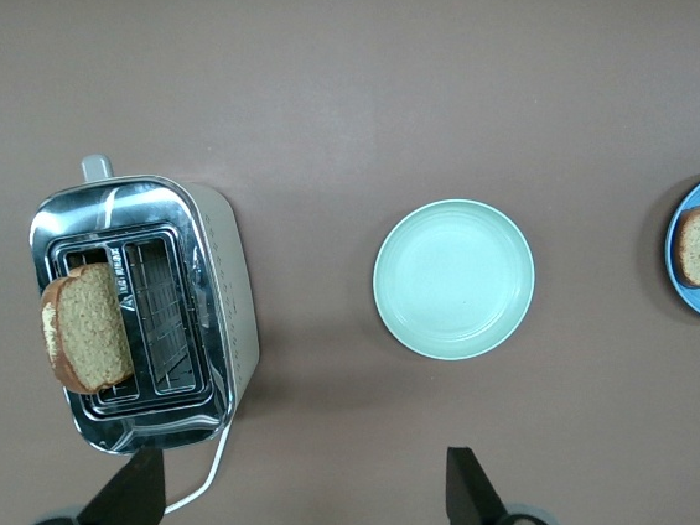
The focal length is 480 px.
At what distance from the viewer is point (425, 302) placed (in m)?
0.609

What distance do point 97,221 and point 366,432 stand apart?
1.374ft

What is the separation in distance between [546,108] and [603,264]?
8.25 inches

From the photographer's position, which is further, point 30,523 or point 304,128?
point 30,523

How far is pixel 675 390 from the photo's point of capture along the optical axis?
64.2cm

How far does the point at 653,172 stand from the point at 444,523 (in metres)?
0.534

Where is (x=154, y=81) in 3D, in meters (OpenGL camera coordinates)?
(-0.233, 0.216, -0.567)

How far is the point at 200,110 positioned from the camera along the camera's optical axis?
0.574m

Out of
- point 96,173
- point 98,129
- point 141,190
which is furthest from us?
point 98,129

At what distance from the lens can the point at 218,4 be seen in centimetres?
56.1

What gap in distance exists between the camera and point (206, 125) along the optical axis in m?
0.576

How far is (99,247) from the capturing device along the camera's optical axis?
0.407 meters

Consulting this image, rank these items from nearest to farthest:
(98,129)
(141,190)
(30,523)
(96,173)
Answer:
(141,190), (96,173), (98,129), (30,523)

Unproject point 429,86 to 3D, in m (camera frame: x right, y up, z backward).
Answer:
(0.095, 0.212, -0.583)

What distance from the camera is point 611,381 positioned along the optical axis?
63.6 cm

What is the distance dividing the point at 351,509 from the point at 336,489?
3.6cm

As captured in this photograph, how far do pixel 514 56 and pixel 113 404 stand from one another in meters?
0.579

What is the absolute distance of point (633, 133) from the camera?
1.973 ft

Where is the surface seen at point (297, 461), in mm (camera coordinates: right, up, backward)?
(-70, -265, -629)

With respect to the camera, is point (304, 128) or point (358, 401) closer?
point (304, 128)

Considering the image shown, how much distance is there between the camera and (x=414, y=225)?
594 millimetres

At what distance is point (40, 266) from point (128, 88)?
26.6cm

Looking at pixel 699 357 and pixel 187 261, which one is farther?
pixel 699 357
